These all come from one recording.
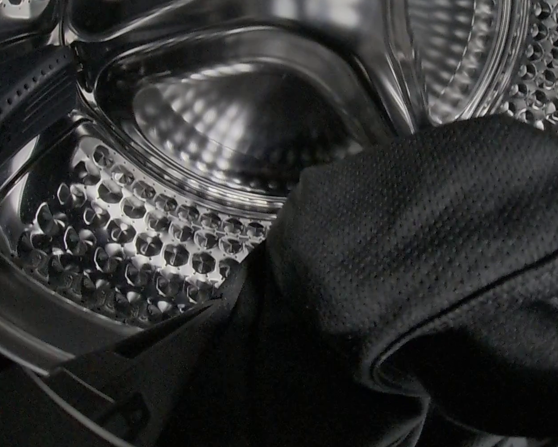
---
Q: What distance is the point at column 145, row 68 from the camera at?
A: 0.18 m
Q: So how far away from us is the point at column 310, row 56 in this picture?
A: 0.17 m
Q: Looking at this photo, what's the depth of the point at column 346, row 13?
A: 0.14 m
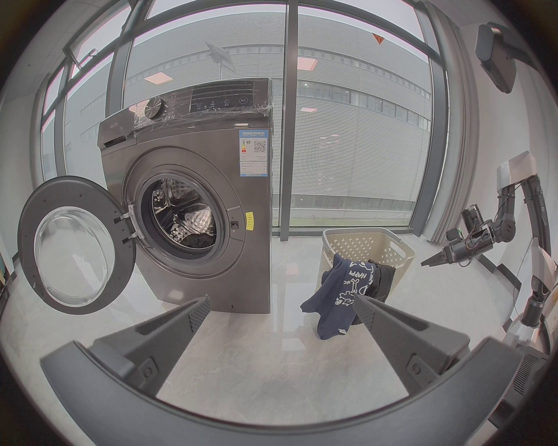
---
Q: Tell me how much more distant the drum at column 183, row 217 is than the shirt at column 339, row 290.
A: 0.29 m
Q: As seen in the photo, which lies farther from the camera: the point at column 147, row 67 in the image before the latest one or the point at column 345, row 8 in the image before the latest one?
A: The point at column 147, row 67 in the image before the latest one
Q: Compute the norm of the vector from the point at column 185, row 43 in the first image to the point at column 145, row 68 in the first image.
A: 0.05 m
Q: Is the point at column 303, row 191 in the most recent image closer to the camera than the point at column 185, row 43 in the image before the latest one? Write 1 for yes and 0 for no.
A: 0
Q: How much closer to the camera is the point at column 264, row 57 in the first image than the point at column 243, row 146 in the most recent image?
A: 0.15 m
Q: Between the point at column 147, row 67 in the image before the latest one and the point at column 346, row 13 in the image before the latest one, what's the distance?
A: 0.18 m
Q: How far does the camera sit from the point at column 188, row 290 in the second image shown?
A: 0.54 m
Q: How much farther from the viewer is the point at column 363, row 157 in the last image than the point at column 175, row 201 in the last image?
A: 0.40 m
